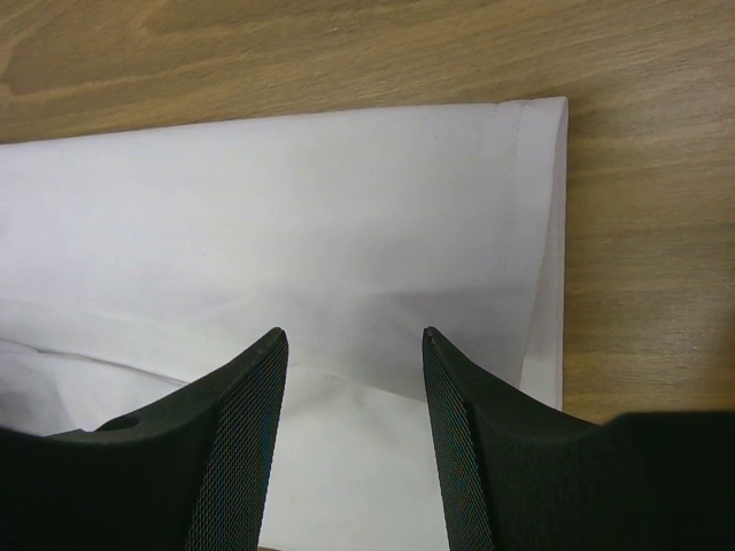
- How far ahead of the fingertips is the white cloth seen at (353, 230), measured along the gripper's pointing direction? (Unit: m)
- 0.046 m
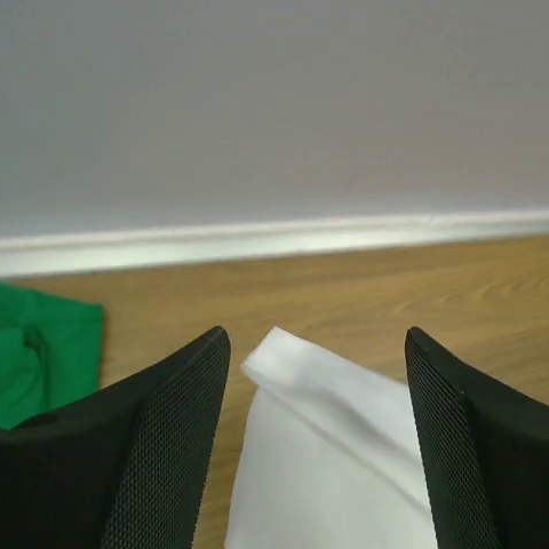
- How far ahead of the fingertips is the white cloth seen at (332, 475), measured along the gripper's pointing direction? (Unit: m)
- 0.026 m
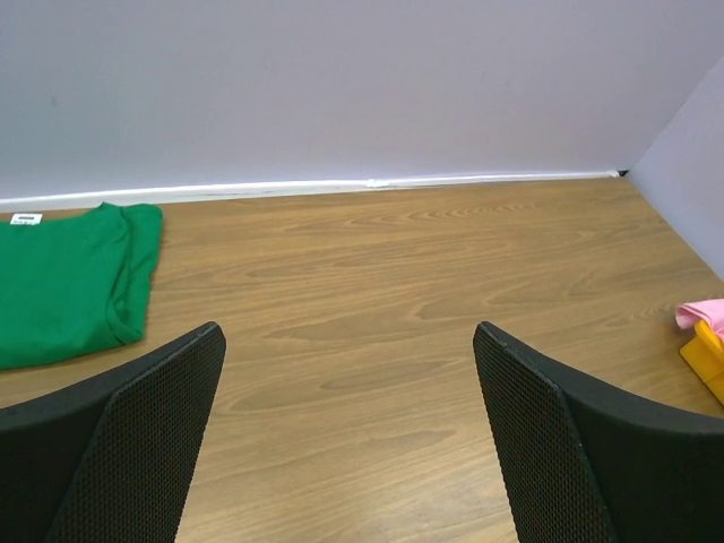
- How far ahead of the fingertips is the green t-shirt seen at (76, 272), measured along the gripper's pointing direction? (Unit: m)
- 0.227 m
